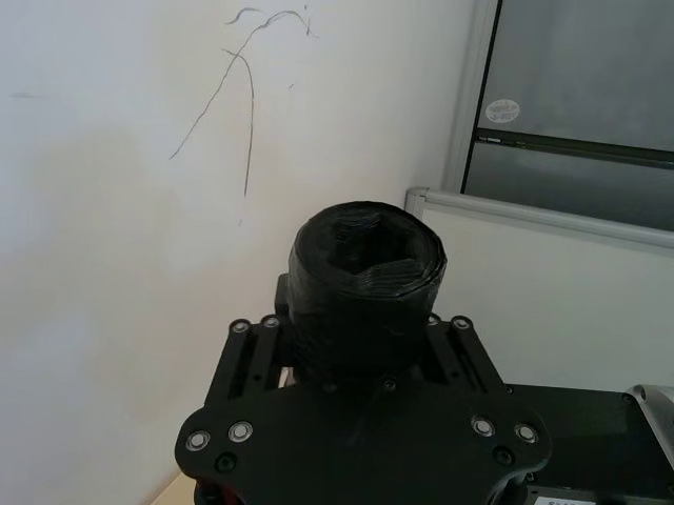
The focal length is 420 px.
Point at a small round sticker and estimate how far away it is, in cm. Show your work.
Position in the image: (502, 113)
Edges: (484, 111), (519, 111)
Apparent span = 519 - 484 = 35 px
True span ≈ 7.7 cm
Distance = focal length × true span / apparent span = 420 × 7.7 / 35 = 92.4 cm
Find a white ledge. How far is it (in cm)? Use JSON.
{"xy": [548, 217], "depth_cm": 68.5}
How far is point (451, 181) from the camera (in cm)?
100.8
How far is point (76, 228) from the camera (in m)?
0.218
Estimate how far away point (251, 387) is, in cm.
12.9
